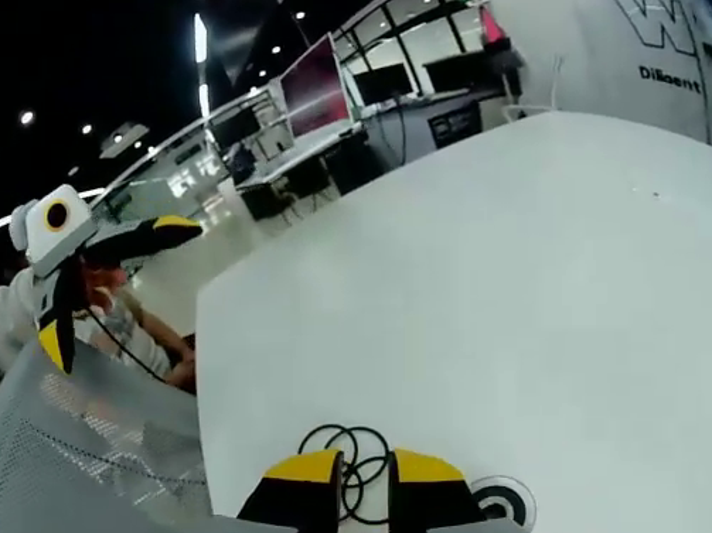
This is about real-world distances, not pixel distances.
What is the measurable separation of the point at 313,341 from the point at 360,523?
167 mm

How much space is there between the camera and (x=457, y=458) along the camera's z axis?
0.13 metres

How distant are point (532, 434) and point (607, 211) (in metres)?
0.28

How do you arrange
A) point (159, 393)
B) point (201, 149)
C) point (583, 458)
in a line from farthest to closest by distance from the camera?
1. point (201, 149)
2. point (159, 393)
3. point (583, 458)

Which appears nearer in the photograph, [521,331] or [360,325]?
[521,331]

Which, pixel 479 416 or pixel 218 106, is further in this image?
pixel 218 106

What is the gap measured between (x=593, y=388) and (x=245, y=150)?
4.10 m

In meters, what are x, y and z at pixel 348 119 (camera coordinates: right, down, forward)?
(-0.016, -0.320, 0.592)

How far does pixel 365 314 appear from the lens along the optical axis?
0.877ft

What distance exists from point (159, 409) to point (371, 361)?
8.52 inches

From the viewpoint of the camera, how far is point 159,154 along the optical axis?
402.8cm

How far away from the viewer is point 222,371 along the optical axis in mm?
278

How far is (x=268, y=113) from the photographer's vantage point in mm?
4726

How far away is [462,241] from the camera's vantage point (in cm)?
30.8

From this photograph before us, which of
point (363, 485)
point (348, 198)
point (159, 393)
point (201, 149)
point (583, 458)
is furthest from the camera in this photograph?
point (201, 149)

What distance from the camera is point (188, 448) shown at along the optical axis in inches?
8.26

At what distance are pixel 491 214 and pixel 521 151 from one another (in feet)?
0.90

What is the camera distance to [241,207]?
138.03 inches

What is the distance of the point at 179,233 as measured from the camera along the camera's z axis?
0.745 ft

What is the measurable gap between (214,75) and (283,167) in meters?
4.39

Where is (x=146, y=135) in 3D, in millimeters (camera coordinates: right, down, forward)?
(-3351, -2252, 3635)

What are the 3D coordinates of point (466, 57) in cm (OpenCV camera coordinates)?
(108.3, -217.9, 235.2)

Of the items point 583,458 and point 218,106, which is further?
point 218,106
